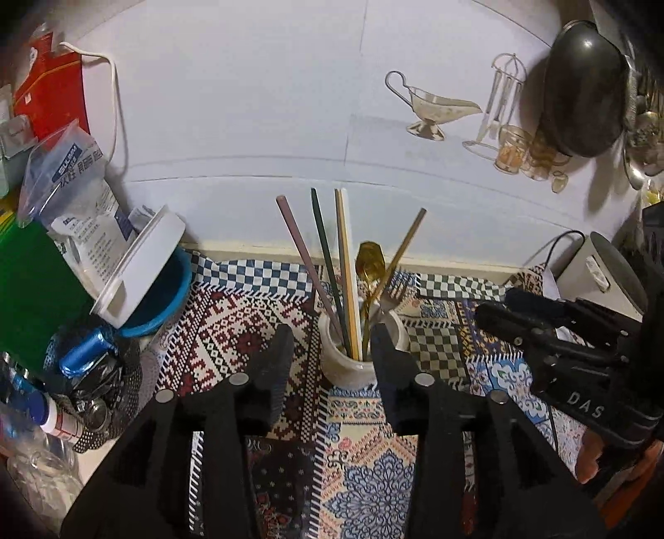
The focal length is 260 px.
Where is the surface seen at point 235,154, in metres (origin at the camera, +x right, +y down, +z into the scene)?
(-0.128, -0.149, 0.296)

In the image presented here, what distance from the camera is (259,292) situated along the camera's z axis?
15.64 inches

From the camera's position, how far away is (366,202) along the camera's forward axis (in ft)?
1.166

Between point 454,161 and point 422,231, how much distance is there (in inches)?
5.03

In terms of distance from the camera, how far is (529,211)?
0.347 metres

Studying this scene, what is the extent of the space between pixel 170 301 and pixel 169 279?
48mm

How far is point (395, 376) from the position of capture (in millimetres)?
84

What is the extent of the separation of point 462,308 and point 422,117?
32.5cm

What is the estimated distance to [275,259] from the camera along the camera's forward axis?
16.19 inches

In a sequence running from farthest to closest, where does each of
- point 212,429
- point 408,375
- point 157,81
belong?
point 157,81 > point 408,375 > point 212,429

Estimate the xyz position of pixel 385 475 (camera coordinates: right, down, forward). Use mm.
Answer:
(62, 247, 222)

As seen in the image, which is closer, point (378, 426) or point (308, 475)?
point (308, 475)

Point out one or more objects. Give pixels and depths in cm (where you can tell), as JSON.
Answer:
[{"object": "patterned tablecloth", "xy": [233, 344], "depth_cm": 32.8}, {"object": "white holder", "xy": [353, 365], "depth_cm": 23.7}, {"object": "gold spoon", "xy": [369, 259], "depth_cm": 26.9}, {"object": "fork", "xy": [392, 297]}]

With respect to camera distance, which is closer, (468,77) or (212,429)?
(212,429)

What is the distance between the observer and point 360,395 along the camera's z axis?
29.8 cm

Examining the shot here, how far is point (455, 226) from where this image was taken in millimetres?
381

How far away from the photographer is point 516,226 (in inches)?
14.71

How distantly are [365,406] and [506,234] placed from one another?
0.380 metres
